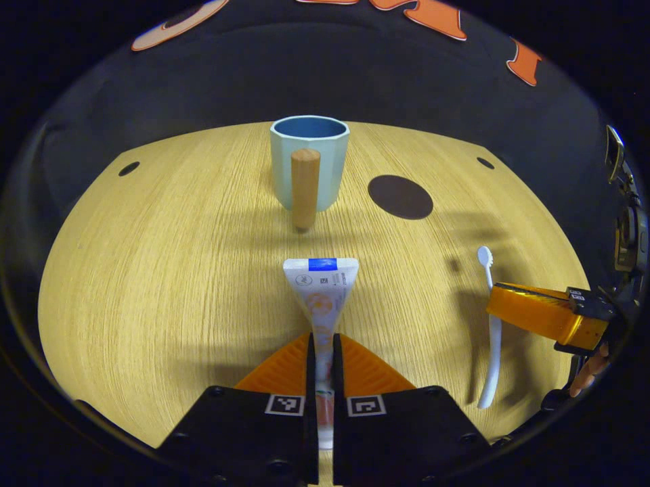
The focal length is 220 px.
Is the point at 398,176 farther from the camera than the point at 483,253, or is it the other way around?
the point at 398,176
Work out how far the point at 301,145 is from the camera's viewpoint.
about 188 mm
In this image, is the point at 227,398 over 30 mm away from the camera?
yes
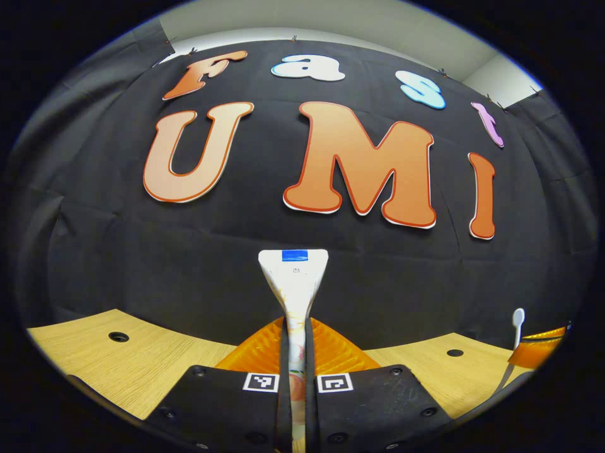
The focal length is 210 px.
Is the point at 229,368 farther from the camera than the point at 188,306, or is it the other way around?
the point at 188,306
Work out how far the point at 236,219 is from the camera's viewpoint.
about 453 mm
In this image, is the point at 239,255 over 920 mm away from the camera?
no
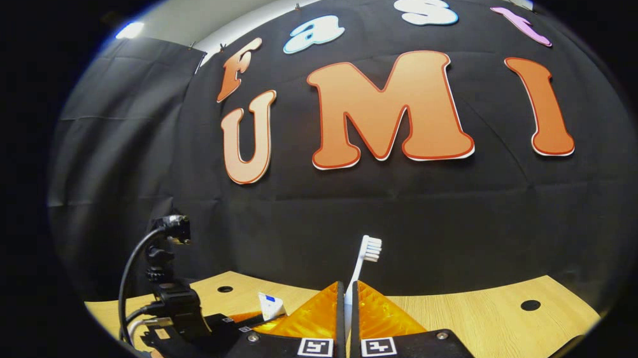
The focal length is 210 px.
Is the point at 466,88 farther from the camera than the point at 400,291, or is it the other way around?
the point at 400,291
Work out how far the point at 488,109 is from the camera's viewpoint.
about 286 mm
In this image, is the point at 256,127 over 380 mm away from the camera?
yes
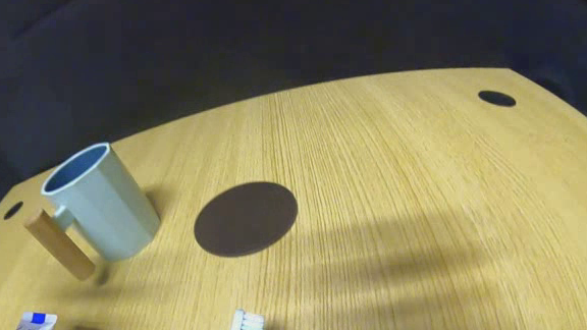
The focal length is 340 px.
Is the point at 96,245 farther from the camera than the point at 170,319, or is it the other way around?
the point at 96,245
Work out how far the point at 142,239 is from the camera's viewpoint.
about 275 mm
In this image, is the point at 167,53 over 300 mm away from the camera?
yes
